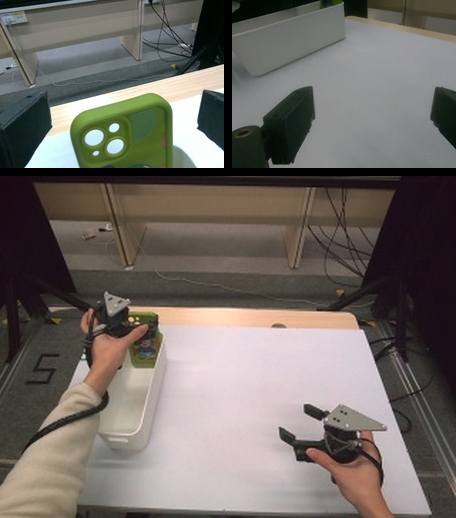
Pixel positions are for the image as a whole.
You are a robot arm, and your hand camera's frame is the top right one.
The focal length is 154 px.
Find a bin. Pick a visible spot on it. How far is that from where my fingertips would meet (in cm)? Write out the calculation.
Where the fingertips would meet: pixel (370, 93), depth ≈ 11.2 cm
Bin: pixel (286, 32), depth ≈ 32.5 cm
Forward = object depth - fingertip depth = 32.5 - 11.2 = 21.3 cm
Right of the fingertips ≈ -16.2 cm
Down from the fingertips ≈ -11.8 cm
Straight-line distance = sqrt(forward^2 + right^2 + down^2) = sqrt(21.3^2 + (-16.2)^2 + (-11.8)^2) = 29.2 cm
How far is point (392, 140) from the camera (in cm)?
19.0
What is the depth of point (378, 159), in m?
0.17
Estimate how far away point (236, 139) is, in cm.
5.5
